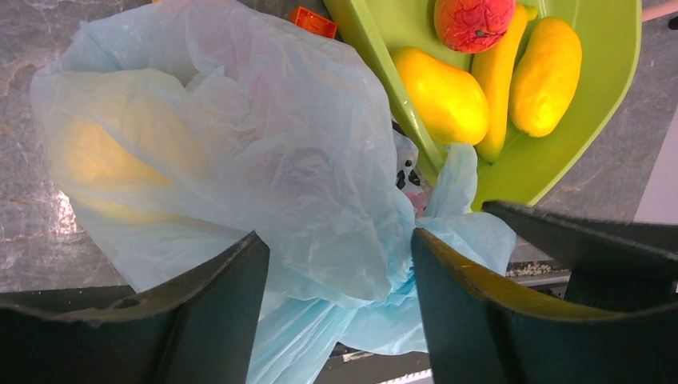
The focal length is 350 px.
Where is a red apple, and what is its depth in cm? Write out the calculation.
Position in the image: (472, 22)
Edges: (435, 26), (508, 26)
Span in the image = 508 - 435 = 73 px
True span ≈ 5.7 cm
Distance from the camera = focal length × true span / span in the image = 350 × 5.7 / 73 = 27.3 cm
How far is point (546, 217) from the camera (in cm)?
16.8
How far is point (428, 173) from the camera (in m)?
0.275
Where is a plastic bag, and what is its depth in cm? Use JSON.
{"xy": [213, 116], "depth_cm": 14.4}
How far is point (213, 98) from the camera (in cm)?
14.6
